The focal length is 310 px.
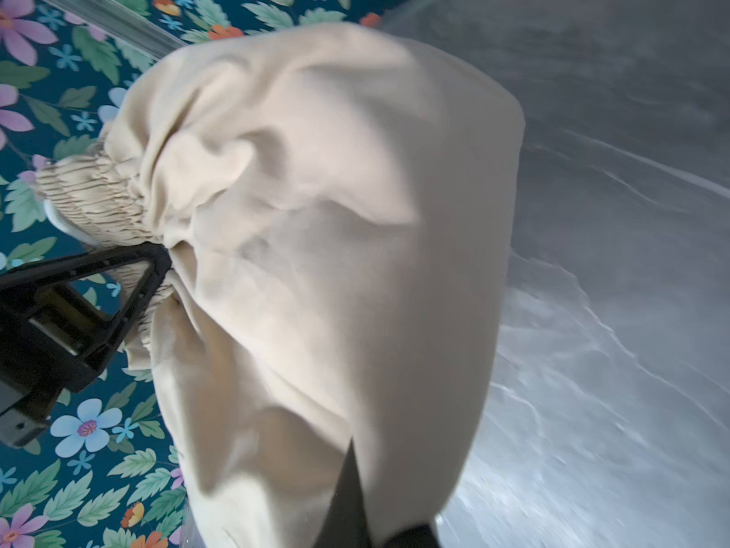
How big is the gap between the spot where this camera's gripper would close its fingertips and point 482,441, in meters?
0.225

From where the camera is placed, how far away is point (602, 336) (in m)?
0.222

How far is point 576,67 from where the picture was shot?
24.3 centimetres

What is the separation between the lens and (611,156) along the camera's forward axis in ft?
0.737

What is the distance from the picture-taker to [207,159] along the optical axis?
0.445 ft

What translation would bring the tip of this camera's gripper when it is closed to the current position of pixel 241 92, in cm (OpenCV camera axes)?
(-5.2, -11.7, 2.8)

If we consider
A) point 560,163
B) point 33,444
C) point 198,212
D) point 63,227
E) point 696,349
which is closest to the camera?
point 198,212

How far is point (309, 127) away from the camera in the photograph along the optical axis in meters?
0.107

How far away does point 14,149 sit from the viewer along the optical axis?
1.487 feet

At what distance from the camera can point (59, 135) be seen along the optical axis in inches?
19.07

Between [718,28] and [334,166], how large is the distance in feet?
0.942

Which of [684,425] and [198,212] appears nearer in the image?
[198,212]

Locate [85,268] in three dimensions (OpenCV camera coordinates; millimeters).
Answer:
(-156, -3, 176)

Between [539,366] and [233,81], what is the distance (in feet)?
0.892

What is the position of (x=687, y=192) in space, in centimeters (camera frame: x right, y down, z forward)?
(21.5, -5.1, 19.6)

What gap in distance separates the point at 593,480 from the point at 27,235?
0.740 m

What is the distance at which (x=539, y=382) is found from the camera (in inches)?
9.71

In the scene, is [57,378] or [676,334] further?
[676,334]

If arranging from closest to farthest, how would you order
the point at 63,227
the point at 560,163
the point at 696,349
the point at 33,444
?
the point at 63,227 → the point at 696,349 → the point at 560,163 → the point at 33,444

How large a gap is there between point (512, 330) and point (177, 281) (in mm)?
255

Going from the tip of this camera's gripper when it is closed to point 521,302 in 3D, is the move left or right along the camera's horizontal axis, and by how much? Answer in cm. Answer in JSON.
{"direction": "right", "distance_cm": 13.2}

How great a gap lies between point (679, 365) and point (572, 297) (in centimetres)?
7.0

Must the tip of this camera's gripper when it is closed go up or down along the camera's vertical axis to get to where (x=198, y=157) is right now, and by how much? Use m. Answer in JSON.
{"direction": "up", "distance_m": 0.097}

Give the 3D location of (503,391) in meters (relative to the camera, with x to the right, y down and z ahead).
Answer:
(0.120, 0.095, 0.264)

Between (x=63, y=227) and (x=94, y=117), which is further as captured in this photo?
(x=94, y=117)

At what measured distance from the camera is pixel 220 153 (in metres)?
0.131

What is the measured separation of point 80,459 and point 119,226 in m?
0.590
